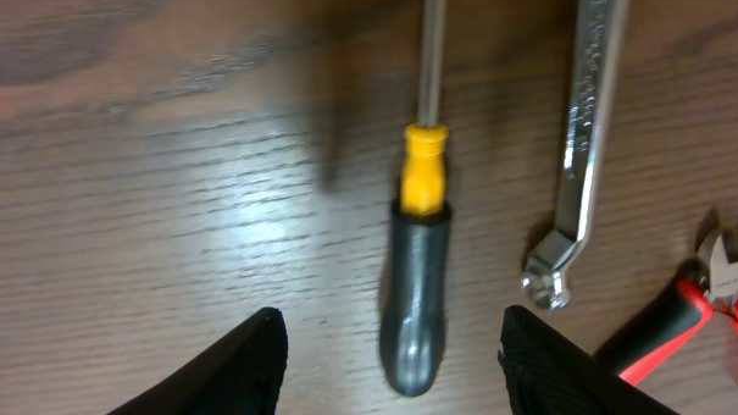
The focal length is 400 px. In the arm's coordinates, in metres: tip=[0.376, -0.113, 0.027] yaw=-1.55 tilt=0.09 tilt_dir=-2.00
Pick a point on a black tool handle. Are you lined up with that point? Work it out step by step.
Black tool handle: pixel (412, 316)
Spot straight below the gripper: (377, 246)
Error right in the image ≈ 0.010 m
Error up in the image ≈ -0.015 m
Image right, in the arm's axes = (cos(yaw), sin(yaw)) = (cos(-1.55), sin(-1.55)) = (0.021, -1.000)
Image up, in the arm's axes = (-sin(yaw), cos(yaw)) = (1.000, 0.021)
Move = error right · image right + error up · image up = 0.010 · (0.021, -1.000) + (-0.015) · (1.000, 0.021) = (-0.015, -0.010) m
Goal = tip + move = (0.376, -0.113) + (-0.015, -0.010) = (0.361, -0.123) m
Length of the move = √((-0.015)² + (-0.010)²) = 0.018 m
Lined up (within 0.02 m)? 0.018 < 0.02, so yes
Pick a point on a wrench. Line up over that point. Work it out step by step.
Wrench: pixel (594, 11)
Spot straight below the gripper: (377, 246)
Error right in the image ≈ 0.050 m
Error up in the image ≈ 0.070 m
Image right, in the arm's axes = (cos(yaw), sin(yaw)) = (cos(-1.55), sin(-1.55)) = (0.021, -1.000)
Image up, in the arm's axes = (-sin(yaw), cos(yaw)) = (1.000, 0.021)
Move = error right · image right + error up · image up = 0.050 · (0.021, -1.000) + 0.070 · (1.000, 0.021) = (0.071, -0.049) m
Goal = tip + move = (0.376, -0.113) + (0.071, -0.049) = (0.447, -0.162) m
Length of the move = √(0.071² + (-0.049)²) = 0.086 m
Lined up already (within 0.02 m)? 0.086 ≥ 0.02, so no
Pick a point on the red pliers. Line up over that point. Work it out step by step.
Red pliers: pixel (720, 288)
Spot straight below the gripper: (377, 246)
Error right in the image ≈ 0.116 m
Error up in the image ≈ -0.015 m
Image right, in the arm's axes = (cos(yaw), sin(yaw)) = (cos(-1.55), sin(-1.55)) = (0.021, -1.000)
Image up, in the arm's axes = (-sin(yaw), cos(yaw)) = (1.000, 0.021)
Move = error right · image right + error up · image up = 0.116 · (0.021, -1.000) + (-0.015) · (1.000, 0.021) = (-0.013, -0.116) m
Goal = tip + move = (0.376, -0.113) + (-0.013, -0.116) = (0.363, -0.229) m
Length of the move = √((-0.013)² + (-0.116)²) = 0.117 m
Lined up already (within 0.02 m)? 0.117 ≥ 0.02, so no
